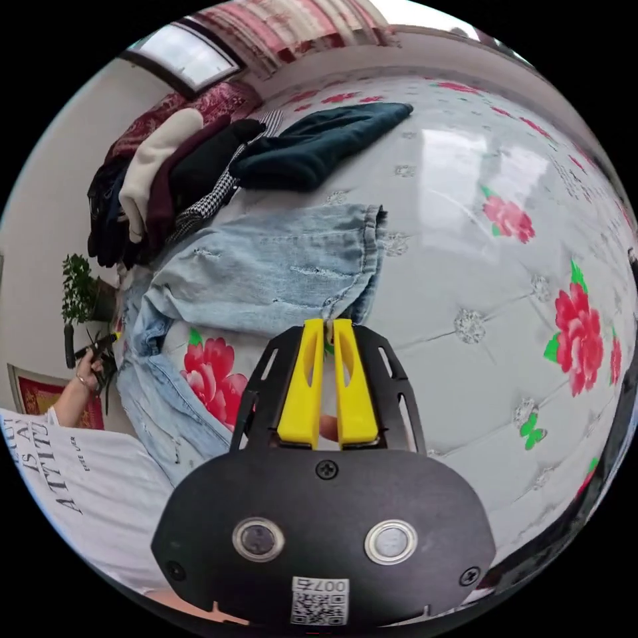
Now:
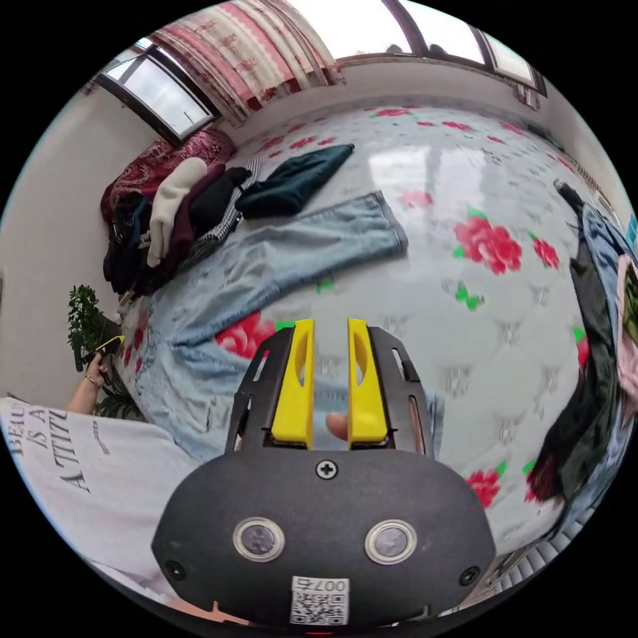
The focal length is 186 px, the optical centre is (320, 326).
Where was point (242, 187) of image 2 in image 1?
[249, 144]
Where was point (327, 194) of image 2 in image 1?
[364, 166]
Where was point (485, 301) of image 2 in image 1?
[549, 434]
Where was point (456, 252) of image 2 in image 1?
[550, 345]
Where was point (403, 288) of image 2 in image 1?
[463, 397]
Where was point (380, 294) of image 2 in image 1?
[424, 398]
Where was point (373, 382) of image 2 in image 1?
moved
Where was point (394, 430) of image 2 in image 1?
on the gripper
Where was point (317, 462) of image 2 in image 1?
on the gripper
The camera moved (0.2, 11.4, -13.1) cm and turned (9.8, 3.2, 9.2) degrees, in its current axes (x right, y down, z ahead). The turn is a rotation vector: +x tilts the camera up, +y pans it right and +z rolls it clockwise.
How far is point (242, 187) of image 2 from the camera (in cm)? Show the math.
Same point in image 1: (249, 144)
Lens distortion: too large to triangulate
Depth ≈ 51.9 cm
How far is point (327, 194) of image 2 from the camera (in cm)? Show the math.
Same point in image 1: (364, 166)
Lens distortion: too large to triangulate
Depth ≈ 37.5 cm
